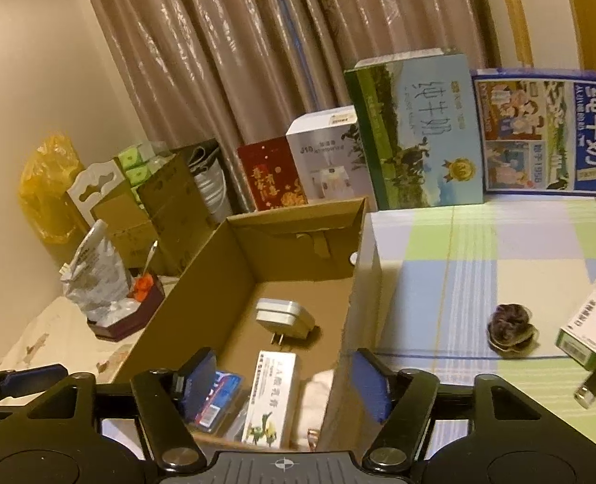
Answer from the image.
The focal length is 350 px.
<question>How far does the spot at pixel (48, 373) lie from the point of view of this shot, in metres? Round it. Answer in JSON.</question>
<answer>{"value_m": 0.20}</answer>
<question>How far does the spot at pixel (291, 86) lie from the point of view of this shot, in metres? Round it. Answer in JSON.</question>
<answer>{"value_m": 1.49}</answer>
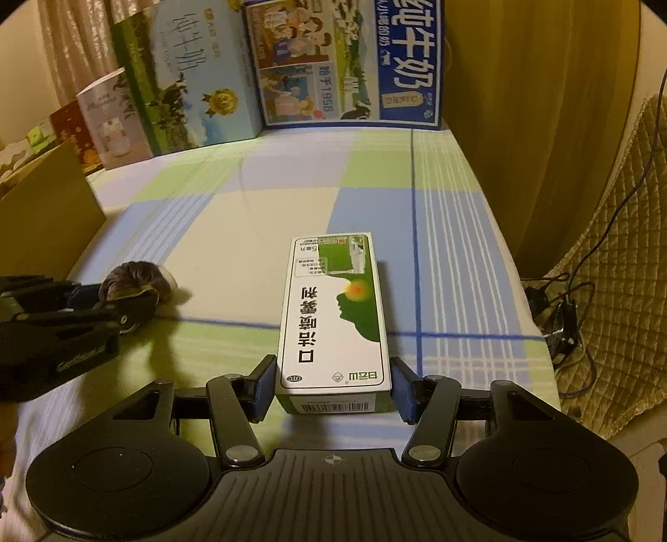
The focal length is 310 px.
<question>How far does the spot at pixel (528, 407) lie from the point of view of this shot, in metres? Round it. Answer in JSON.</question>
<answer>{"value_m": 0.07}</answer>
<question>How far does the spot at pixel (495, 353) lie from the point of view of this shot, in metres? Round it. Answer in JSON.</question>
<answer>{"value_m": 0.17}</answer>
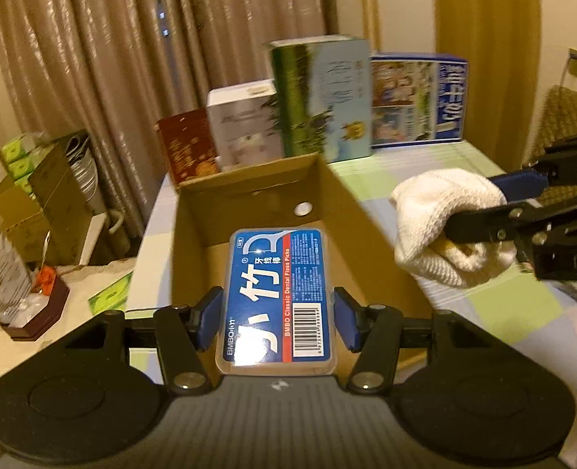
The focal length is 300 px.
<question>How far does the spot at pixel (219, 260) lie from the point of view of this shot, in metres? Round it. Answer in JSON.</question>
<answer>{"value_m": 0.47}</answer>
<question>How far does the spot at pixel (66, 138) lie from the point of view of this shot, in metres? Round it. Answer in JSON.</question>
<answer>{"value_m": 1.18}</answer>
